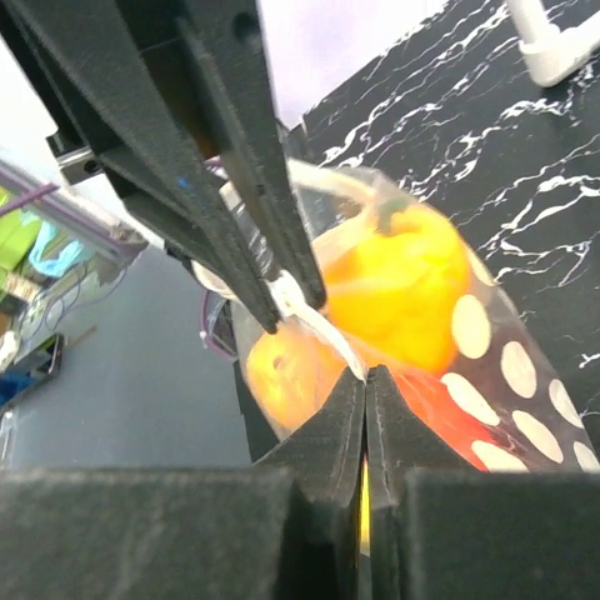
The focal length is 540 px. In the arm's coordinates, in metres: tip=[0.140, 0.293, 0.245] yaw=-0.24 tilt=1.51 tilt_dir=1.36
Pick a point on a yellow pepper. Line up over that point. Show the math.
Yellow pepper: at (405, 288)
Spot straight below the gripper: (572, 540)
Error right in the picture ≈ -0.005 m
Error up in the picture ≈ 0.058 m
Picture right, in the arm's axes = (cos(yaw), sin(yaw)) = (cos(-0.24), sin(-0.24)) = (0.971, -0.238)
Picture up, in the arm's axes = (-sin(yaw), cos(yaw)) = (0.238, 0.971)
Move = error right × picture right + error up × picture up = -0.005 × (0.971, -0.238) + 0.058 × (0.238, 0.971) = (0.009, 0.058) m
Goal = tip + move = (0.140, 0.293) + (0.009, 0.058) = (0.149, 0.351) m
Distance to move = √(0.009² + 0.058²) = 0.059 m
Lined up before moving (within 0.02 m)? 0.059 ≥ 0.02, so no
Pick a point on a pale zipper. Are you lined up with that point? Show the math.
Pale zipper: at (318, 328)
Spot straight below the gripper: (572, 540)
Error right in the picture ≈ -0.012 m
Error up in the picture ≈ 0.017 m
Picture right, in the arm's axes = (cos(yaw), sin(yaw)) = (cos(-0.24), sin(-0.24)) = (0.971, -0.238)
Picture up, in the arm's axes = (-sin(yaw), cos(yaw)) = (0.238, 0.971)
Move = error right × picture right + error up × picture up = -0.012 × (0.971, -0.238) + 0.017 × (0.238, 0.971) = (-0.008, 0.019) m
Goal = tip + move = (0.140, 0.293) + (-0.008, 0.019) = (0.132, 0.312) m
Distance to move = √((-0.008)² + 0.019²) = 0.021 m
Lined up (within 0.02 m)? 0.021 ≥ 0.02, so no
